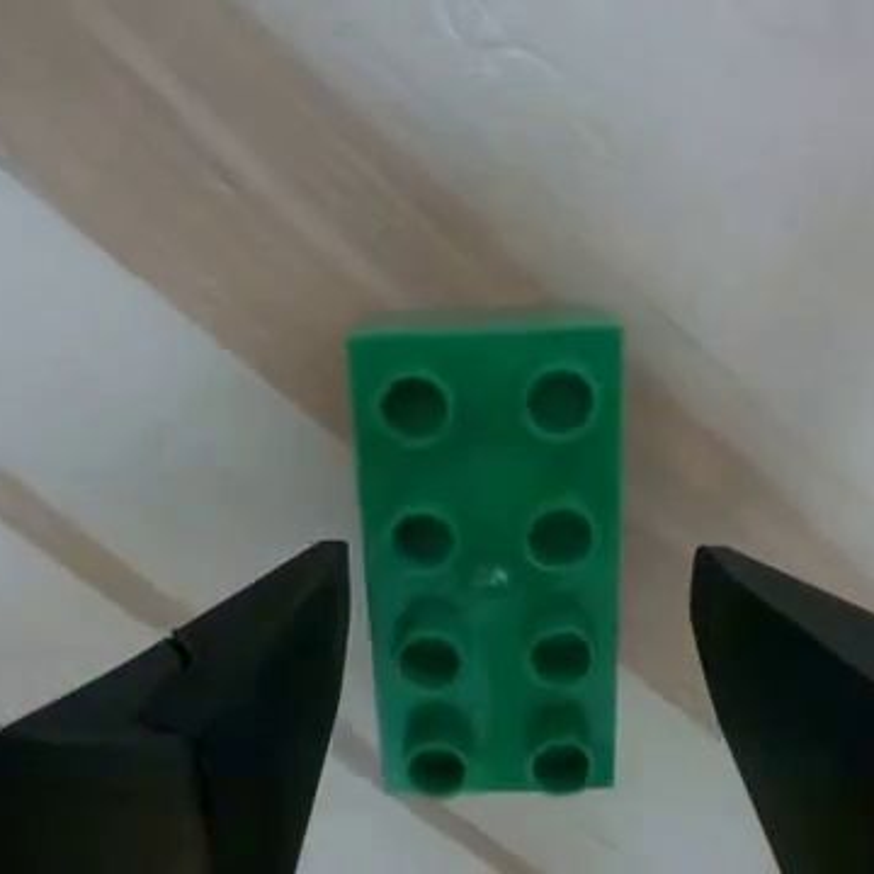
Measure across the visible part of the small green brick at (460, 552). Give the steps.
Actual span ≈ 3.1 cm
Opposite edges: (364, 556), (619, 547)
Span in the image = √((619 − 364)² + (556 − 547)²) = 255 px
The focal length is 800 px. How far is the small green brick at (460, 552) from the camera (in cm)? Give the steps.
Depth = focal length × actual span / span in the image = 800 × 3.1 / 255 = 9.7 cm
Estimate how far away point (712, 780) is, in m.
0.136
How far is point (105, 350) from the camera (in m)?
0.115
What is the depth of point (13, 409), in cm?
11.9
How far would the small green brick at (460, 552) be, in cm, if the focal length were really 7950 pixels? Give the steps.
Depth = focal length × actual span / span in the image = 7950 × 3.1 / 255 = 96.6 cm
